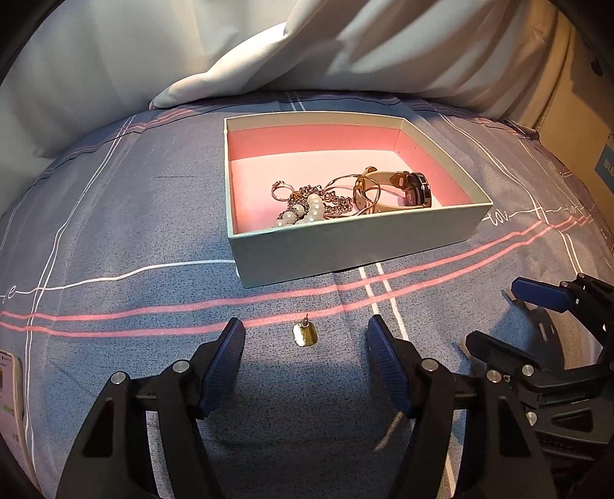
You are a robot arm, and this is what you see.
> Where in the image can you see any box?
(345, 253)
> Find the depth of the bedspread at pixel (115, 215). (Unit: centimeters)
16.7 cm.
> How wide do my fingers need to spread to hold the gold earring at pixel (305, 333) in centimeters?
1.3 cm.
